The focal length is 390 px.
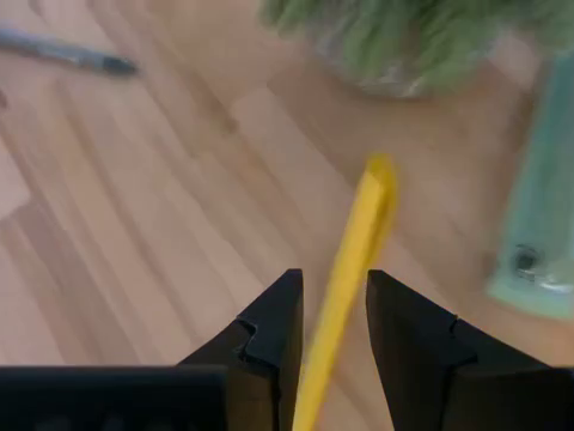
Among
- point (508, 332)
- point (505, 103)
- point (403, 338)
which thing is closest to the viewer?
point (403, 338)

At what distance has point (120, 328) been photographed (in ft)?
0.539

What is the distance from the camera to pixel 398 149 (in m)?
0.173

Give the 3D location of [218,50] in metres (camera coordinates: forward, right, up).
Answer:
(0.195, -0.034, 0.082)

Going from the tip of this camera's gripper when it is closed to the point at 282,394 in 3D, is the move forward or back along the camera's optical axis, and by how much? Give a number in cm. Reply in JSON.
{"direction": "back", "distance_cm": 4.3}

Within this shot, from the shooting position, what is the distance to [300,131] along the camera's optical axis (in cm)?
18.0

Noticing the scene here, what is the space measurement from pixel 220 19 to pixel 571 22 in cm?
15.5

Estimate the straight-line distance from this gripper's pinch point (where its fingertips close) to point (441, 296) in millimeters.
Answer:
68

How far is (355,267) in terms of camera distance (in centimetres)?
15.4

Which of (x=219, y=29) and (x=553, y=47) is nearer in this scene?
(x=553, y=47)

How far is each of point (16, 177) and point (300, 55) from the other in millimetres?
147

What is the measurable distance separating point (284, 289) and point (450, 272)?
3.75 inches

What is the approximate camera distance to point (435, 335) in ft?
0.222

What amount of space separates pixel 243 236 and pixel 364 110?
8.0 cm

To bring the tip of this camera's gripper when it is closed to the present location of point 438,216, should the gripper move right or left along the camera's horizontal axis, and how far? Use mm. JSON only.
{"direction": "right", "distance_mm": 50}

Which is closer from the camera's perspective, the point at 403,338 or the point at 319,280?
the point at 403,338

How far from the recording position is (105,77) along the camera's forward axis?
0.646ft

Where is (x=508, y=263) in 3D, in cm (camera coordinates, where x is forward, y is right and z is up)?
(14.8, 8.7, -1.9)

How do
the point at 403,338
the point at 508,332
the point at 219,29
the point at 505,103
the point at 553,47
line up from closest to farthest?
the point at 403,338
the point at 553,47
the point at 508,332
the point at 505,103
the point at 219,29

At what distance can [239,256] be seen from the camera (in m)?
0.167

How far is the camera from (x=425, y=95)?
0.583 ft

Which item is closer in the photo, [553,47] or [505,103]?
[553,47]

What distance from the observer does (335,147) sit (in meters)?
0.176

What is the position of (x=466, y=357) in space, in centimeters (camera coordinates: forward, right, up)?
(6.0, 2.9, -2.2)

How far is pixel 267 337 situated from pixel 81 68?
19.0 centimetres

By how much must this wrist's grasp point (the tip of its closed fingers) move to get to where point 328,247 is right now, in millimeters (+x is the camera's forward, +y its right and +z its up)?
(56, 2, 6)

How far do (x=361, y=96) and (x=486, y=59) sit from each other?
0.205ft
